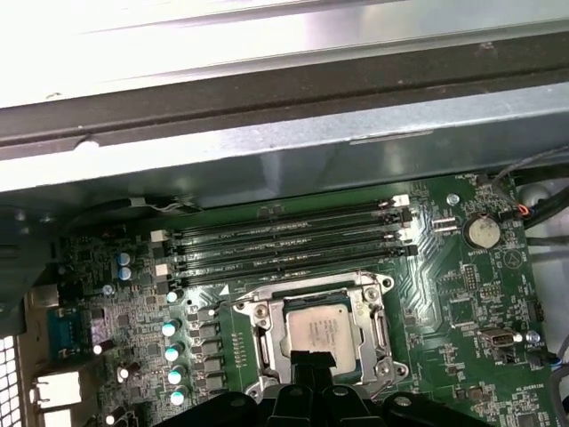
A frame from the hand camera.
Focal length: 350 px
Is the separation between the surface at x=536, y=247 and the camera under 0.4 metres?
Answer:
Yes.
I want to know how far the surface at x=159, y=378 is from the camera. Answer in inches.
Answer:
8.6 inches.
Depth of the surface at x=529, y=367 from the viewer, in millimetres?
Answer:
222 millimetres.
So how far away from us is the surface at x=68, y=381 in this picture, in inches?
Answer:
7.5 inches.
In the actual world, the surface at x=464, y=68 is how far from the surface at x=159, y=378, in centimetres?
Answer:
22.8 centimetres.
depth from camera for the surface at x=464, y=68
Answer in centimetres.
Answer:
8.0 centimetres.
